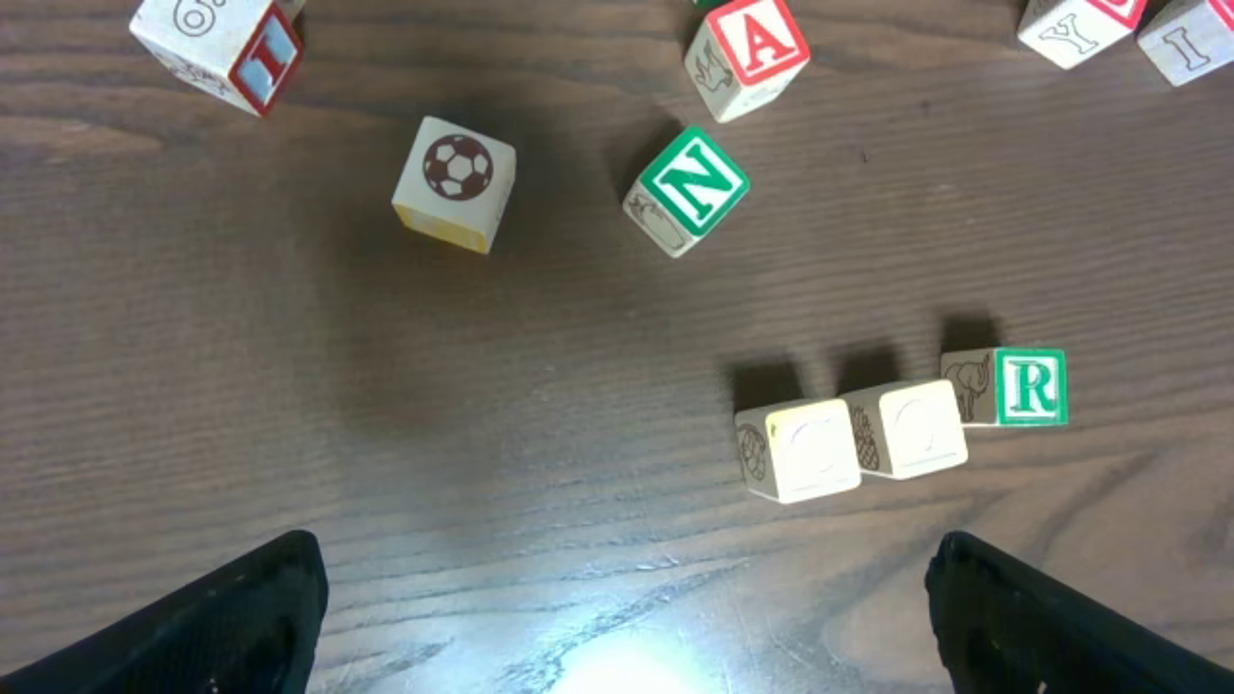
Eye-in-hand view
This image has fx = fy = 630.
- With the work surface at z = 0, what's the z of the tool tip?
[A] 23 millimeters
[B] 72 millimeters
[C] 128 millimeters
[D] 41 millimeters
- C
